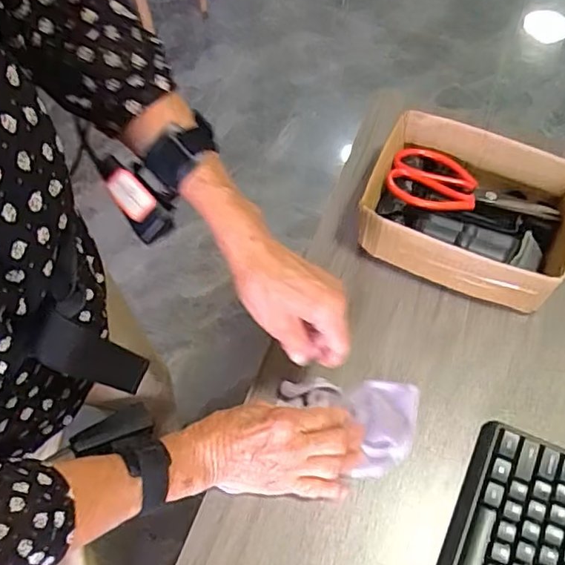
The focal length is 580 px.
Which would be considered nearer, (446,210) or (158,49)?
(158,49)

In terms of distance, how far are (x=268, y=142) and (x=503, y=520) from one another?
1497 millimetres

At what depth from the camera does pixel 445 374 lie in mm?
577

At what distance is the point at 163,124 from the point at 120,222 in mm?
1187

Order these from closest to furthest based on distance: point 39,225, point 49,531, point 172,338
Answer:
1. point 39,225
2. point 49,531
3. point 172,338

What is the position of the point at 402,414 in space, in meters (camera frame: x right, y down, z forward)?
(0.117, 0.129, 0.553)

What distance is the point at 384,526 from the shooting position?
511 millimetres

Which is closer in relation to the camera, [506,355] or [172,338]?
[506,355]

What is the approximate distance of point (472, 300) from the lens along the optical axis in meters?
0.614

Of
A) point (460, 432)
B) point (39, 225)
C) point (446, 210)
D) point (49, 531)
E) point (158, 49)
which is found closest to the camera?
point (39, 225)

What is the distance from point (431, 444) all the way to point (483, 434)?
51mm

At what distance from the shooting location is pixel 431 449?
0.541 meters

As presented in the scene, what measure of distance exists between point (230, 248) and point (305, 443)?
0.191 m

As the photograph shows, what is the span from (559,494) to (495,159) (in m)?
0.357

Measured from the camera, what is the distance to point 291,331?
0.447 metres

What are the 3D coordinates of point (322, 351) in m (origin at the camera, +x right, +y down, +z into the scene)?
(0.035, 0.060, 0.491)

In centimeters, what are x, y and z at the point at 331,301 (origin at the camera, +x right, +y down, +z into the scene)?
(3.7, 1.4, 43.3)

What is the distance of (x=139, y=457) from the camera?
0.442 metres

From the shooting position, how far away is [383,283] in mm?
626

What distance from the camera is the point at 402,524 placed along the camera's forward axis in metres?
0.511

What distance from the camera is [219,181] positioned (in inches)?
16.97

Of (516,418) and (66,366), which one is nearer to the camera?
(66,366)

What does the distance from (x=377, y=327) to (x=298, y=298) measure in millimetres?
192
